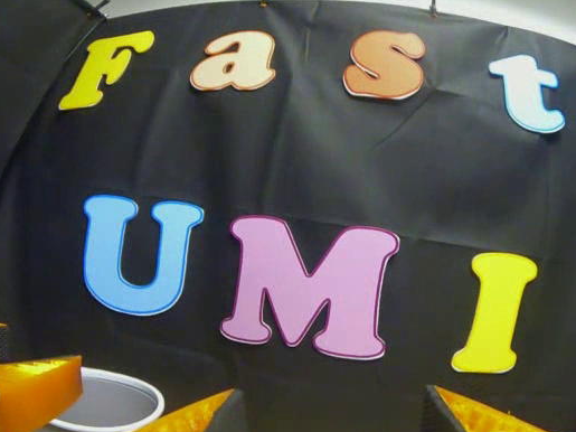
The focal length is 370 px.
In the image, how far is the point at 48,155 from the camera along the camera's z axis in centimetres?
58.6

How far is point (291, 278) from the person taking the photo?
18.01 inches

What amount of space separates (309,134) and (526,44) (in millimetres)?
474

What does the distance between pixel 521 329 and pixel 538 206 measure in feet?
0.668

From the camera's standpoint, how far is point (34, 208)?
56.4 cm

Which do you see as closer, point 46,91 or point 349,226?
point 349,226

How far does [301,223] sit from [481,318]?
28.5 cm

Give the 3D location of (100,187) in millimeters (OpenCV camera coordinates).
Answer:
(-317, -58, 542)

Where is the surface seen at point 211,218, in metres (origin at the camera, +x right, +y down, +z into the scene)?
(-0.108, 0.004, 0.499)

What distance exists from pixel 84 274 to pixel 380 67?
0.604 metres

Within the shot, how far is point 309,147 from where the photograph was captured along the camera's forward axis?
19.35 inches

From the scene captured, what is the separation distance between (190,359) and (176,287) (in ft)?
0.392

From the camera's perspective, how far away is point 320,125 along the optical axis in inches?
19.62

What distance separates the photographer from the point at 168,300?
19.07 inches

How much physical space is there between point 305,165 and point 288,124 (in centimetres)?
7.8

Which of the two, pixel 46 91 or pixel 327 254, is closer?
pixel 327 254

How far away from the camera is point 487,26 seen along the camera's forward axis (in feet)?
1.667

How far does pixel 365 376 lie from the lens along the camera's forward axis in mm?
416

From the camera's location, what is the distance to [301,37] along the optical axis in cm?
55.7

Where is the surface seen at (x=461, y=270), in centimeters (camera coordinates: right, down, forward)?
(22.9, 8.0, 42.9)
